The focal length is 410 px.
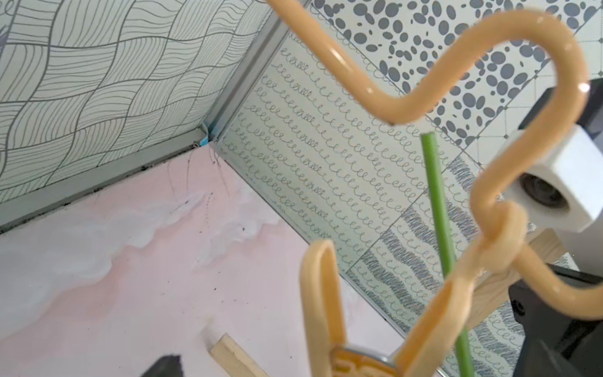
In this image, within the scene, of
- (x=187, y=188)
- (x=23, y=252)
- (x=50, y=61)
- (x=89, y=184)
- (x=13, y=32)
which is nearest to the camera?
(x=13, y=32)

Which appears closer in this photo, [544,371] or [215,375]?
[544,371]

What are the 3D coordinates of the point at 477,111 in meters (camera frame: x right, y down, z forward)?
(0.262, -0.108, 0.574)

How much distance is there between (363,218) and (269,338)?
26.7cm

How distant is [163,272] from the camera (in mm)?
498

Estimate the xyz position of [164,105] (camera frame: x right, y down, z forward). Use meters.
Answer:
(-0.180, -0.107, 0.579)

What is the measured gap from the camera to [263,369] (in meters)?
0.49

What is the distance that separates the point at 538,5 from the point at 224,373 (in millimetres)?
566

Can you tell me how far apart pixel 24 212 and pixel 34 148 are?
0.07 metres

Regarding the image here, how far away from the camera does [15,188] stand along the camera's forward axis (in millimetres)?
462

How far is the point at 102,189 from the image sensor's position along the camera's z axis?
0.54m

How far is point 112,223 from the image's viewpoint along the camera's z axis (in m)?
0.50

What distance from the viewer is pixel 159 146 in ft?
2.13

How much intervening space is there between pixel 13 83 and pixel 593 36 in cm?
62.9

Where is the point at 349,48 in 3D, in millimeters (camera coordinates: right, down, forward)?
(77, -206, 625)

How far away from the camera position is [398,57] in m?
0.60

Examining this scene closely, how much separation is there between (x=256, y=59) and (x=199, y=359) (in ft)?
1.37

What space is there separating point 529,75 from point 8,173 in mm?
613

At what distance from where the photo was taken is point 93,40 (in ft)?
1.26

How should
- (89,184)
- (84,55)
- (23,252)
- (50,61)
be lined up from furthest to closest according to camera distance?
(89,184) > (23,252) > (84,55) > (50,61)

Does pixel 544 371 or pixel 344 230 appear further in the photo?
pixel 344 230

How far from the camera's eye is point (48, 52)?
14.02 inches

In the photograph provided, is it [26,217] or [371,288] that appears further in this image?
[371,288]
